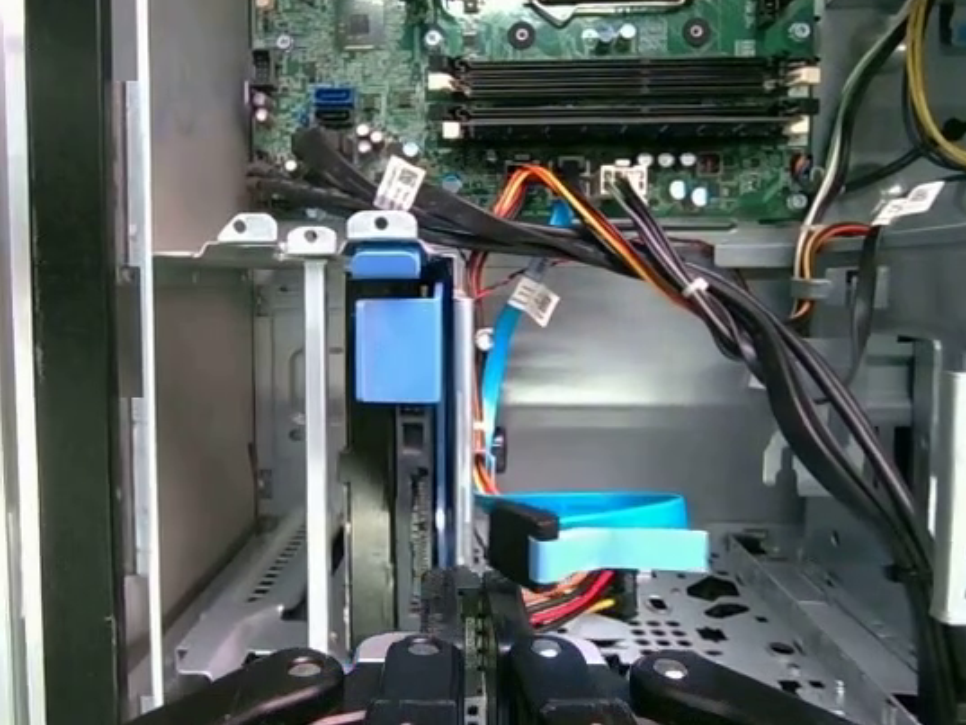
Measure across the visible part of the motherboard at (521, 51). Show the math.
True size ~ 24.1 cm
Opposite edges: (254, 51), (813, 51)
Size in pixels = 813 - 254 = 559 px
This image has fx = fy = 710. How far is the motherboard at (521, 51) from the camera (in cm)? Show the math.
Distance from the camera = focal length * true size / size in pixels = 710 * 24.1 / 559 = 30.6 cm
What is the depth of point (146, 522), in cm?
17.4
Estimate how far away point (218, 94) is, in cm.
27.5
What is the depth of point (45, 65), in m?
0.16
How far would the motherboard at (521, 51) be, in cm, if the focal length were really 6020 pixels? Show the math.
Distance from the camera = focal length * true size / size in pixels = 6020 * 24.1 / 559 = 259.5 cm
